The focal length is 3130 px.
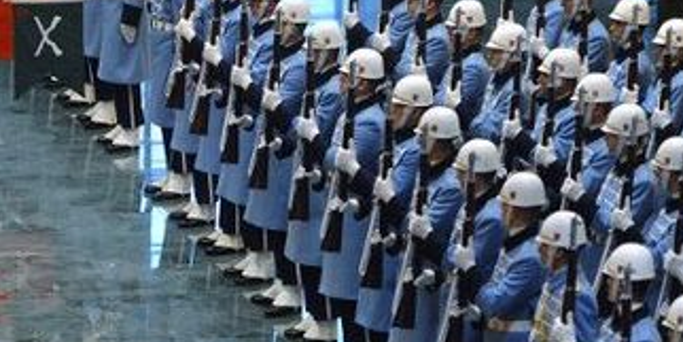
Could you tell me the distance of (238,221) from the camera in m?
18.6

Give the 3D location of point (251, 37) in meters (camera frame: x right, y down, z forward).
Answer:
(-0.52, -0.77, 18.00)

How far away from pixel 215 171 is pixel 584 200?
3.87 metres

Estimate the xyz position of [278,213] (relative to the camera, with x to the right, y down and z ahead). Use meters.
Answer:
(-0.35, 0.24, 17.36)

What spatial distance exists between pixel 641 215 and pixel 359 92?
1.79 metres

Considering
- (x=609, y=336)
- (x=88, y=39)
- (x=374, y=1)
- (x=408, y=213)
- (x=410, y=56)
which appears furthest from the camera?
(x=374, y=1)

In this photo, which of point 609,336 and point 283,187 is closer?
point 609,336

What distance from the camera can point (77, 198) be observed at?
1999 cm

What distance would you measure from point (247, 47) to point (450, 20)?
3.89 ft

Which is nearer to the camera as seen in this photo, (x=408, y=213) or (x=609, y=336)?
(x=609, y=336)

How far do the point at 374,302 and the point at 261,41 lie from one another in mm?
2780

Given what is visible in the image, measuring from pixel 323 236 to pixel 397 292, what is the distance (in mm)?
1343

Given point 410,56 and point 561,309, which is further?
point 410,56

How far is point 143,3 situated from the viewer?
2088cm

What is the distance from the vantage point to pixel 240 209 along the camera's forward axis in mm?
18337

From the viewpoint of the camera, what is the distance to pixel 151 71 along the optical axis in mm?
20245

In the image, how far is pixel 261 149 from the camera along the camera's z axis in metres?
17.3

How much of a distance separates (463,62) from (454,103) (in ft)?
1.26

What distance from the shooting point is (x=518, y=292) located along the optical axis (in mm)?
13712

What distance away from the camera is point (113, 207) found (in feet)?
64.9

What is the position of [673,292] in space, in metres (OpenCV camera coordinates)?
(1.48, 0.54, 14.07)

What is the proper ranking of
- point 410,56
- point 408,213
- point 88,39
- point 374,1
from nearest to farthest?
point 408,213
point 410,56
point 88,39
point 374,1

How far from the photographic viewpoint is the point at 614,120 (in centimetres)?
1512
